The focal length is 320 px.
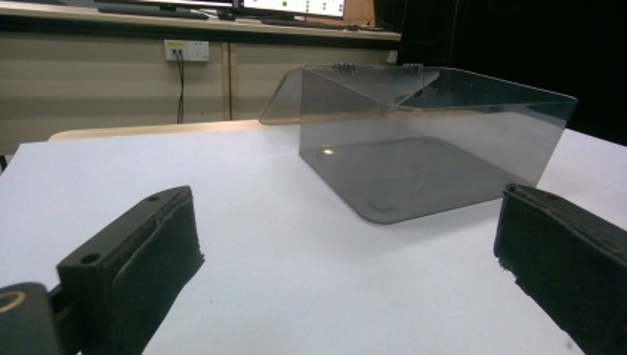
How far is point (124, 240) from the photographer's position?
0.064 metres

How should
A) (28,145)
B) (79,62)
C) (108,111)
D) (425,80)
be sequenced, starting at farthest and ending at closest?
(108,111)
(79,62)
(425,80)
(28,145)

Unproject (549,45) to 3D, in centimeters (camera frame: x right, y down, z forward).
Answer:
(87.6, -49.5, 118.5)

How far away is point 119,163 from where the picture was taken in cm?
31.6

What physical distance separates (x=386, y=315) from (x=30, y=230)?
0.812 ft

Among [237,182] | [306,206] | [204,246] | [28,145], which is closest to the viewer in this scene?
[204,246]

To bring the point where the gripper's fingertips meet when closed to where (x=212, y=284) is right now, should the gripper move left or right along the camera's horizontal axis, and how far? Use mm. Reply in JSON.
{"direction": "left", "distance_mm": 71}

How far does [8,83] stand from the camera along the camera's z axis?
1.100 meters

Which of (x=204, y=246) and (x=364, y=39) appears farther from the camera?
(x=364, y=39)

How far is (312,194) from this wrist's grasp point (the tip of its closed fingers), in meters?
0.185

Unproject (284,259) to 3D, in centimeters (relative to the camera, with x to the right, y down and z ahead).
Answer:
(-2.0, 5.6, 21.9)

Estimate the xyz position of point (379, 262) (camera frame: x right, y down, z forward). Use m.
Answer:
(0.045, 0.059, 0.224)

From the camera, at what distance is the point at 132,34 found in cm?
92.5

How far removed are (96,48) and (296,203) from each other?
128.7cm

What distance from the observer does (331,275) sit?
20.9 centimetres

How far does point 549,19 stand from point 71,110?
182.8cm

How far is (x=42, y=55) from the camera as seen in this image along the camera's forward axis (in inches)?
43.69

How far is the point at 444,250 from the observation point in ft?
0.797

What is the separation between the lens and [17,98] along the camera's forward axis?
3.703 feet

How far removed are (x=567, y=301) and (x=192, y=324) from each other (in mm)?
163

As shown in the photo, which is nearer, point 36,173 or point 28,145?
point 36,173

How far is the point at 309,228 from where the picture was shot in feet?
0.828

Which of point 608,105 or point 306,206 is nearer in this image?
point 306,206

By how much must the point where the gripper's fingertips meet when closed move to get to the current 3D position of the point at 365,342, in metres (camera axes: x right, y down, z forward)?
(0.018, 0.080, 0.056)

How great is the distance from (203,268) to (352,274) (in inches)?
3.82

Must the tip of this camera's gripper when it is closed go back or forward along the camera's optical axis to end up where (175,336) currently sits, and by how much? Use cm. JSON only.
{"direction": "forward", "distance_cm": 4.9}

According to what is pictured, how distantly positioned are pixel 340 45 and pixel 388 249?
116.1cm
